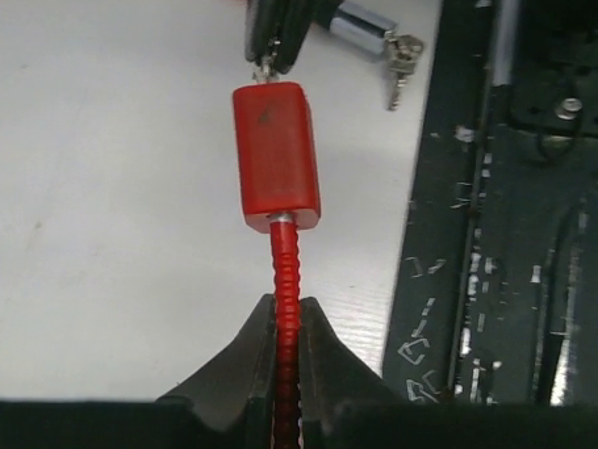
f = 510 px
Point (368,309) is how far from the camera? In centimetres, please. Roughly 30.8 centimetres from the viewpoint.
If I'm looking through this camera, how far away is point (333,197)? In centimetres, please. Approximately 33.2 centimetres.
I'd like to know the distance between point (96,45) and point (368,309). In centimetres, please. Around 27.7 centimetres.
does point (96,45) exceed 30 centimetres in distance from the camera yes
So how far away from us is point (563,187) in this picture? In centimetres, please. Looks like 32.1 centimetres.
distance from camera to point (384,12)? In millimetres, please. It's 374 millimetres away.
